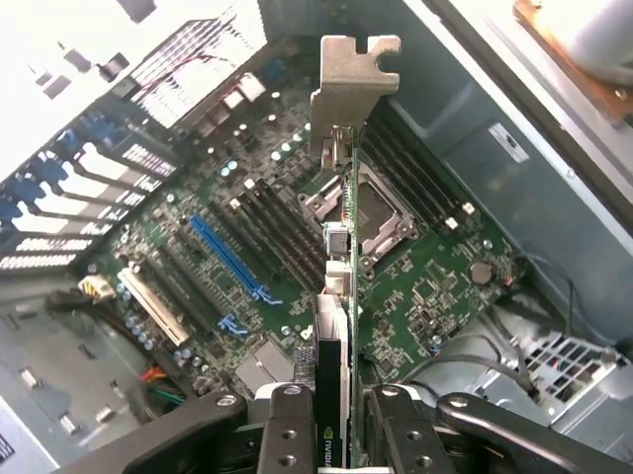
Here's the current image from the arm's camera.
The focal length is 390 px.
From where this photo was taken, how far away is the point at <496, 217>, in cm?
35.3 cm.

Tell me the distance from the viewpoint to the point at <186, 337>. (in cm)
35.3 cm.

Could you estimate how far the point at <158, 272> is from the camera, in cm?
36.1 cm.

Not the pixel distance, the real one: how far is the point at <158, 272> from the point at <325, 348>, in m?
0.279 m.

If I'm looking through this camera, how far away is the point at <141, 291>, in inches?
13.9 in.

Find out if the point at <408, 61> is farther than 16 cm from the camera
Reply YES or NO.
YES.

